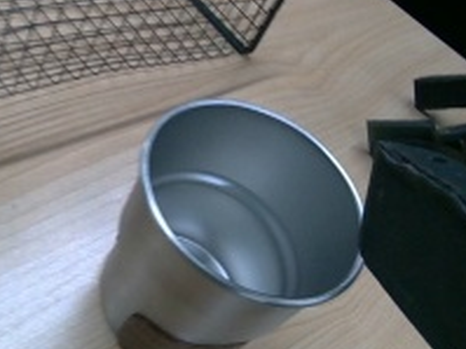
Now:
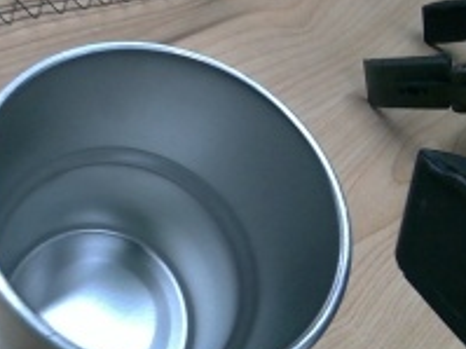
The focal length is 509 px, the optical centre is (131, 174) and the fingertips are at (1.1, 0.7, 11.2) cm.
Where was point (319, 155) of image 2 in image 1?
[346, 178]
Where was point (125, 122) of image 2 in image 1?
[209, 152]
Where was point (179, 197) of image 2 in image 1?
[239, 209]
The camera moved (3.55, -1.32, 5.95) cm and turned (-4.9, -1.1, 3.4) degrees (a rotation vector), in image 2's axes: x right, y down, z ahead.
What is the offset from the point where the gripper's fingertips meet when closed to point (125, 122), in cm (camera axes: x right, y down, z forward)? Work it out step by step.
Match in image 1: (209, 152)
Lens distortion: small
With the camera's turn undone = (209, 152) rotated by (4.9, 1.1, -3.4) degrees = (217, 103)
Disparity in x = 217 - 125 = 92 px
Pixels from centre = 217 - 131 = 86 px
Depth = (focal length * move right - pixels from centre * move ahead) / disparity = (509 * 3.55 - 86 * 5.95) / 92 = (1806.95 - 511.7) / 92 = 1295.25 / 92 = 14.1 cm
Right of the camera = (x - centre x) * depth / focal length = (125 - 131) * 14.1 / 509 = -0.2 cm
Down from the camera = (y - centre y) * depth / focal length = (122 - 174) * 14.1 / 509 = -1.4 cm
From the fingertips = (right, down, depth) - fingertips = (-0.2, -1.4, 14.1) - (1.1, 0.7, 11.2) = (-1.3, -2.1, 2.9) cm
Between the fingers? no
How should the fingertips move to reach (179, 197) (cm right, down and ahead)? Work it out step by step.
Match in image 1: (239, 209)
Lens distortion: small
With the camera's turn undone = (239, 209) rotated by (4.9, 1.1, -3.4) degrees = (250, 159)
Disparity in x = 250 - 179 = 71 px
Pixels from centre = 250 - 131 = 119 px
Depth = (focal length * move right - pixels from centre * move ahead) / disparity = (509 * 3.55 - 119 * 5.95) / 71 = (1806.95 - 708.05) / 71 = 1098.9 / 71 = 15.5 cm
Right of the camera = (x - centre x) * depth / focal length = (179 - 131) * 15.5 / 509 = 1.5 cm
Down from the camera = (y - centre y) * depth / focal length = (197 - 174) * 15.5 / 509 = 0.7 cm
From the fingertips = (right, down, depth) - fingertips = (1.5, 0.7, 15.5) - (1.1, 0.7, 11.2) = (0.4, 0.0, 4.3) cm
Between the fingers? no
